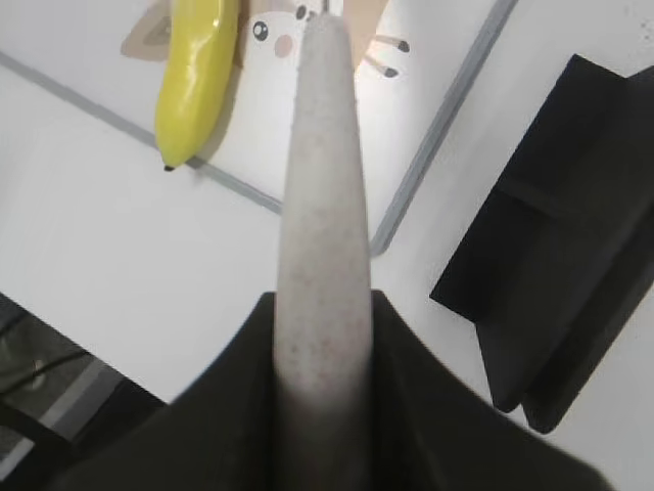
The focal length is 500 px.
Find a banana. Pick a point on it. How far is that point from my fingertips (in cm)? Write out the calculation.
Where the fingertips would meet: pixel (324, 332), depth ≈ 12.1 cm
Banana: pixel (205, 25), depth ≈ 27.6 cm
Ahead = object depth − fingertip depth = 27.6 − 12.1 = 15.5 cm
Right of the fingertips ≈ -6.6 cm
Down from the fingertips ≈ -13.6 cm
Distance = √(ahead² + right² + down²) = √(15.5² + (-6.6)² + (-13.6)²) = 21.7 cm
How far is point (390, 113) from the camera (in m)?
0.289
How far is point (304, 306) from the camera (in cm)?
8.7
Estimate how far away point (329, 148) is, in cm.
10.0
